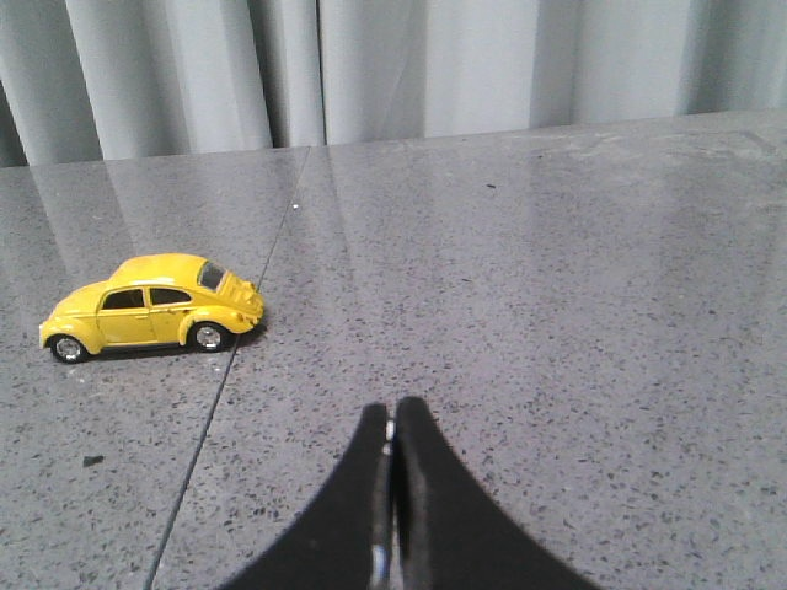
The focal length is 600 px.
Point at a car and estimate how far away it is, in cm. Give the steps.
Position in the image: (154, 309)
Opposite edges: (145, 256), (153, 346)
Apparent span = √((153 − 145)² + (346 − 256)²) = 90 px
Physical span ≈ 4.6 cm
Distance = focal length × physical span ÷ apparent span = 600 × 4.6 ÷ 90 = 30.7 cm
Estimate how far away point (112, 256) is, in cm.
42.5
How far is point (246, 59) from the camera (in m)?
0.64
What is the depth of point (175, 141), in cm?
71.3
